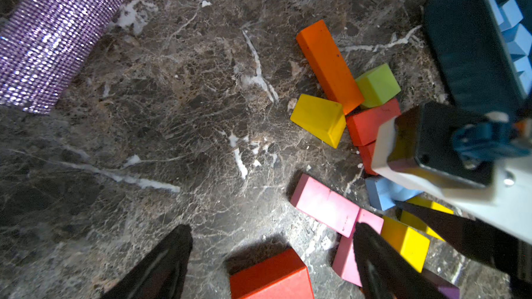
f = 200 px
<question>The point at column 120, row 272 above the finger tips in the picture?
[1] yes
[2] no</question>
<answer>[2]</answer>
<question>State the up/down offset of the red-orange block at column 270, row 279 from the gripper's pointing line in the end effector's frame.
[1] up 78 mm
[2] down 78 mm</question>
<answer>[2]</answer>
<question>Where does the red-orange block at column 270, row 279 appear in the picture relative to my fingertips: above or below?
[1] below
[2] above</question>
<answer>[1]</answer>
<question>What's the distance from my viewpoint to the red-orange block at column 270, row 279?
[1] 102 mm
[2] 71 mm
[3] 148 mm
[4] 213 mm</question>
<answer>[3]</answer>
